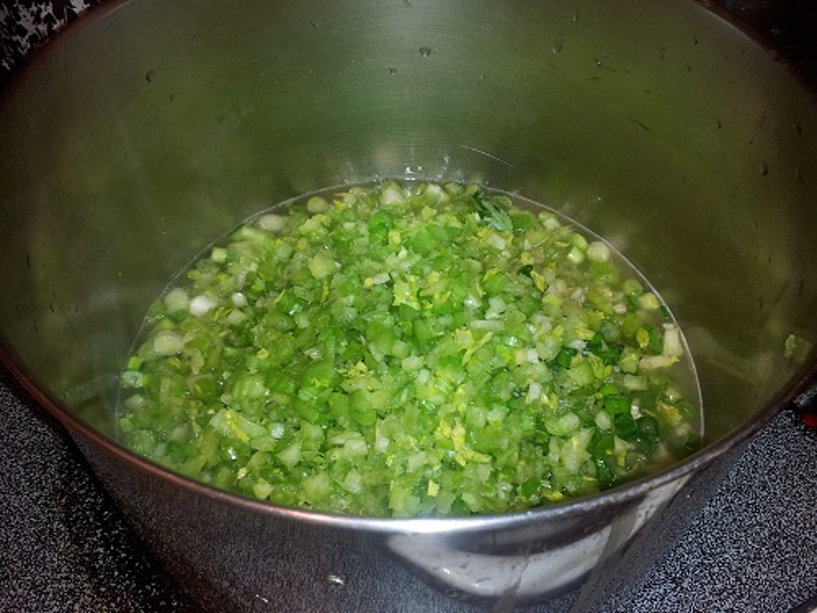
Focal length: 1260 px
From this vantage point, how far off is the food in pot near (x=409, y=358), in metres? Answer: 0.541 m.
